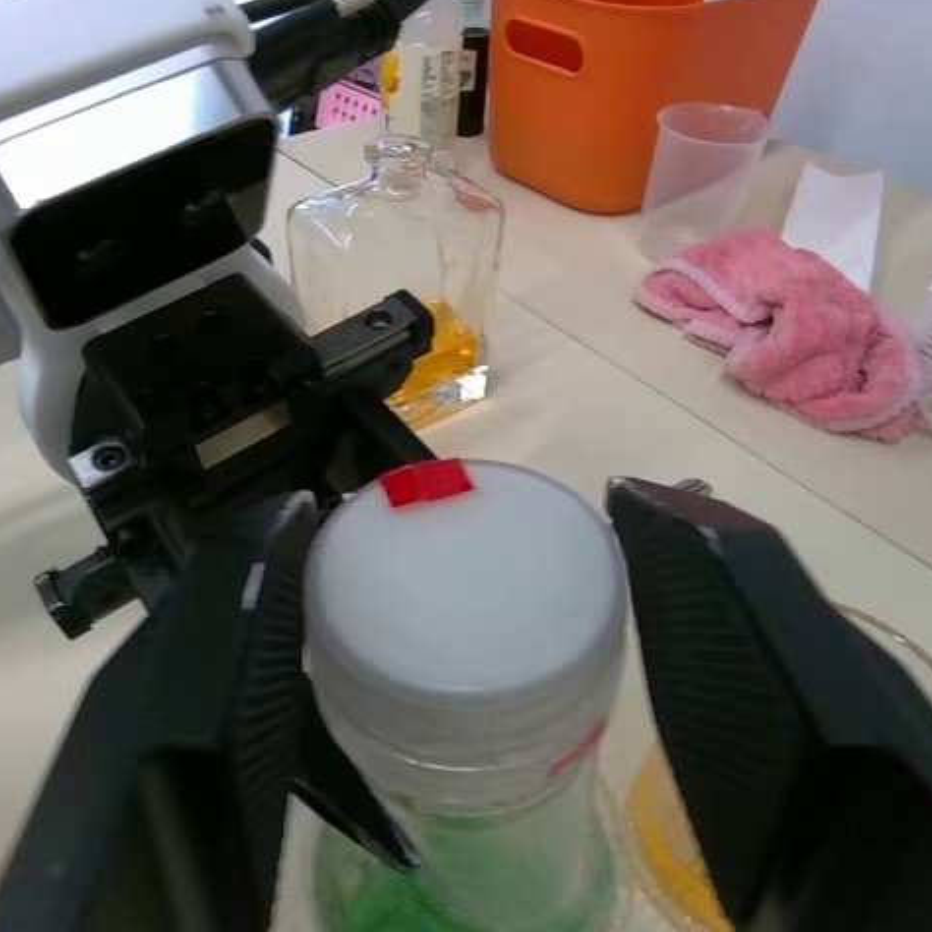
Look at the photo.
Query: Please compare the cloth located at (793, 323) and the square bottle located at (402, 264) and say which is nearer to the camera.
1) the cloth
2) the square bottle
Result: 2
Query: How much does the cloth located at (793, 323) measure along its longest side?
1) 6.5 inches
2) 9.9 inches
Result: 1
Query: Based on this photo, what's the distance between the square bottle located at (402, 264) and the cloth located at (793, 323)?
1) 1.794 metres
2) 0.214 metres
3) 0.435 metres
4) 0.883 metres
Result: 2
